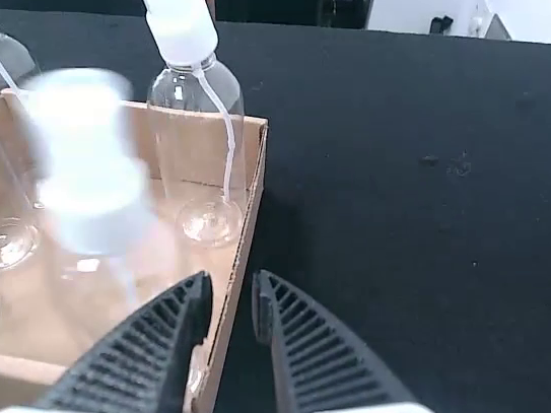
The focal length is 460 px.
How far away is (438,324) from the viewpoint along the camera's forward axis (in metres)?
0.215

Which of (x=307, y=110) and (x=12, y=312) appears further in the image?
(x=307, y=110)

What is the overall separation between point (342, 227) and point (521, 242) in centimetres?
9.1

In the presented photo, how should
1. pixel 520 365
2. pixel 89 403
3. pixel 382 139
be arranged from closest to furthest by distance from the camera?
pixel 89 403 → pixel 520 365 → pixel 382 139

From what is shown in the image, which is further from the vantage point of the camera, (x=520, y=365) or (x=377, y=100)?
(x=377, y=100)

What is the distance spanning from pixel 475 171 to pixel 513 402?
0.434ft

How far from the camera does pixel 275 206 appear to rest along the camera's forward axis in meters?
0.258

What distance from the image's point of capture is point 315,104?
0.317 m

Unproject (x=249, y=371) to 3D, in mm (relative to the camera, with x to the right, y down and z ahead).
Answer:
(-12, 72, 203)

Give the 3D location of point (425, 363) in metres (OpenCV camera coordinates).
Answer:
(0.065, 0.068, 0.204)

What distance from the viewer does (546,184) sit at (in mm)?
273

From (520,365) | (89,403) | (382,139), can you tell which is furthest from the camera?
(382,139)

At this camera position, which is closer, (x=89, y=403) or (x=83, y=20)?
(x=89, y=403)

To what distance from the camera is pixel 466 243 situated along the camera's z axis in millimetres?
245

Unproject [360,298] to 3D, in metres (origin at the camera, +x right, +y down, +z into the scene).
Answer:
(0.040, 0.044, 0.223)

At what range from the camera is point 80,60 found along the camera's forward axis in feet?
1.130

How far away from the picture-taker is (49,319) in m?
0.215

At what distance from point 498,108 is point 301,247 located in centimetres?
17.7

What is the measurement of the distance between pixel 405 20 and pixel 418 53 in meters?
1.082

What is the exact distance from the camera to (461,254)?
0.240 meters

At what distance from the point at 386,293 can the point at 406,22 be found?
4.186 feet

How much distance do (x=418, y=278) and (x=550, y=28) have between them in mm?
791

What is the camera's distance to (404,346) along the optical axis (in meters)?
0.208
